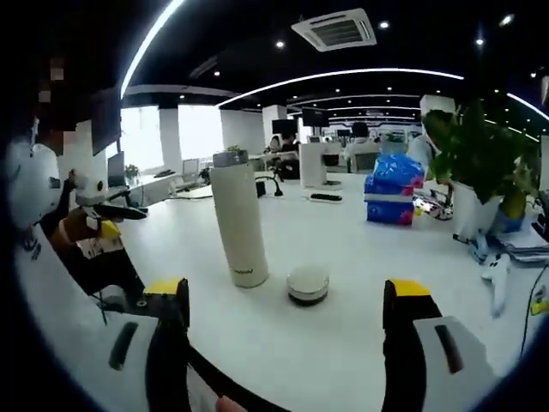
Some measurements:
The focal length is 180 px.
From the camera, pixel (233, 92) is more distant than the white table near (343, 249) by 417.5 centimeters.
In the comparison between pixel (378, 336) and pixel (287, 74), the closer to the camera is pixel (378, 336).
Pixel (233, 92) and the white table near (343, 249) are 559.0 centimeters apart.
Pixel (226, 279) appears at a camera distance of 29.0 centimeters.
